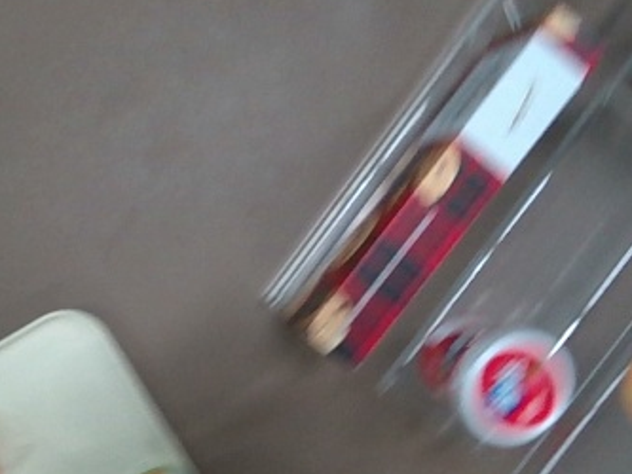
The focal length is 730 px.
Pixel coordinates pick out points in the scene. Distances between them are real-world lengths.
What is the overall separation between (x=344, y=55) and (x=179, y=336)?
236mm

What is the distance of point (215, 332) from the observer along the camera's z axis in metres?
0.53

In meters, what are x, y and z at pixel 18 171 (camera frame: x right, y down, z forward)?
(-0.215, -0.048, 0.507)

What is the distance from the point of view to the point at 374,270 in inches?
17.08

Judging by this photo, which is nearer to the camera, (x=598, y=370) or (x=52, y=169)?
(x=52, y=169)

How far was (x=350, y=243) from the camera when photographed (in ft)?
1.63

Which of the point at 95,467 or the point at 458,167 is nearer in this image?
the point at 458,167

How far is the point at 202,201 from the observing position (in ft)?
1.73

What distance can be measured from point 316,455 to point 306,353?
7.8 centimetres

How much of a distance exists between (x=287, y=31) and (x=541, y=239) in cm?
24.1

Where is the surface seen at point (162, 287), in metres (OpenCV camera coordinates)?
(-0.113, 0.037, 0.524)

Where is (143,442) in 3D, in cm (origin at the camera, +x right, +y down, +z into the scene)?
(-12.7, 15.2, 52.0)

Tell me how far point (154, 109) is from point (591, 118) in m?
0.32

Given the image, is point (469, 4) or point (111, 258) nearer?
point (111, 258)

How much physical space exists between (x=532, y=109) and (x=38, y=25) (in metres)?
0.34

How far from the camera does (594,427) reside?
1.889 feet

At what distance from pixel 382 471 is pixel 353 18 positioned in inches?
13.17

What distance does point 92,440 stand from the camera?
0.51 metres

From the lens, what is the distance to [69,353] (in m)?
0.51

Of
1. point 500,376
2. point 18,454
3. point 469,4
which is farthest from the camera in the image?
point 469,4

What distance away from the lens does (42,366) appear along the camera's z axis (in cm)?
50.8

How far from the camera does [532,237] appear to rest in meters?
0.56

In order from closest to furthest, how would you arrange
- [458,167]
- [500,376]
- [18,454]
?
[500,376] < [458,167] < [18,454]
